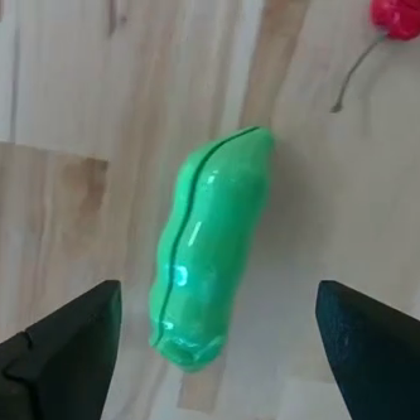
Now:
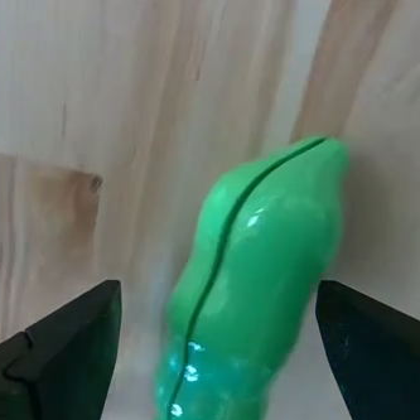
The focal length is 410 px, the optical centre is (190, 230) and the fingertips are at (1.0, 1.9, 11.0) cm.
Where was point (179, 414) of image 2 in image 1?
[171, 327]
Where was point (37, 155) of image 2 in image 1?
[63, 148]
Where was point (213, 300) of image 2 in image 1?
[187, 234]
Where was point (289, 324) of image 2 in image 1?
[240, 250]
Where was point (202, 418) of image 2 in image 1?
[186, 323]
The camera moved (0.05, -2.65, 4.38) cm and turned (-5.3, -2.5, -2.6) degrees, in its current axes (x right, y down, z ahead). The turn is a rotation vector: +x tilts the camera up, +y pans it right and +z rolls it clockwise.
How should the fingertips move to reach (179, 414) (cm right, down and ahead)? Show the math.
Same point in image 1: (171, 327)
Lens distortion: small
With the camera's turn undone = (171, 327) rotated by (5.3, 2.5, 2.6) degrees = (186, 287)
Parallax in y = 287 − 414 = -127 px
Pixels from centre = 287 − 230 = 57 px
Depth = (focal length × move down − pixels from centre × move ahead) / parallax = (410 × (-2.65) − 57 × 4.38) / (-127) = (-1086.5 − 249.66) / (-127) = -1336.16 / (-127) = 10.5 cm
Right of the camera = (x − centre x) × depth / focal length = (179 − 190) × 10.5 / 410 = -0.3 cm
Down from the camera = (y − centre y) × depth / focal length = (414 − 230) × 10.5 / 410 = 4.7 cm
From the fingertips = (right, down, depth) − fingertips = (-0.3, 4.7, 10.5) − (1.0, 1.9, 11.0) = (-1.3, 2.8, -0.5) cm
Would closing now pinch that exact spot? no
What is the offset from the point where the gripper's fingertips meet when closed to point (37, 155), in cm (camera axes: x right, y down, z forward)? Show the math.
Same point in image 1: (63, 148)
Lens distortion: small
With the camera's turn undone = (63, 148) rotated by (5.3, 2.5, 2.6) degrees = (84, 104)
Parallax in y = 104 − 155 = -51 px
Pixels from centre = 104 − 230 = -126 px
Depth = (focal length × move down − pixels from centre × move ahead) / parallax = (410 × (-2.65) − (-126) × 4.38) / (-51) = (-1086.5 − (-551.88)) / (-51) = -534.62 / (-51) = 10.5 cm
Right of the camera = (x − centre x) × depth / focal length = (37 − 190) × 10.5 / 410 = -3.9 cm
Down from the camera = (y − centre y) × depth / focal length = (155 − 230) × 10.5 / 410 = -1.9 cm
From the fingertips = (right, down, depth) − fingertips = (-3.9, -1.9, 10.5) − (1.0, 1.9, 11.0) = (-4.9, -3.8, -0.5) cm
Would closing now pinch that exact spot? no
